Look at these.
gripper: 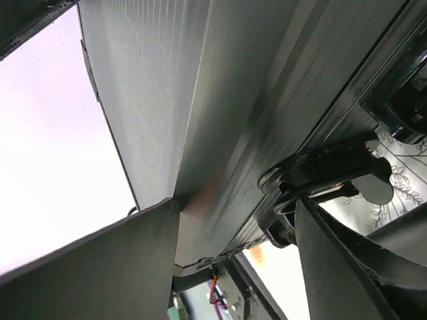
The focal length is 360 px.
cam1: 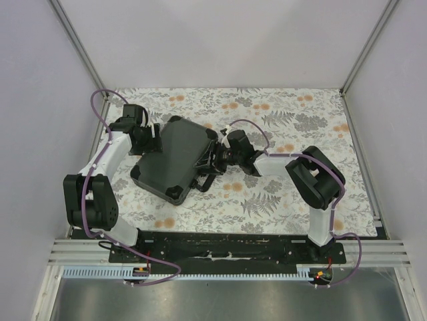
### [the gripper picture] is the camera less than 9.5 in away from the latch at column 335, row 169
Yes

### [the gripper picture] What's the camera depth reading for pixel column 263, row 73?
3.4 in

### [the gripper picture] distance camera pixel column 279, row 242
8.0 in

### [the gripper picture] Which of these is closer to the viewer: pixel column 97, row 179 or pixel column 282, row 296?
Pixel column 282, row 296

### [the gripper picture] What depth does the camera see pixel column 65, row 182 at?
27.8 in

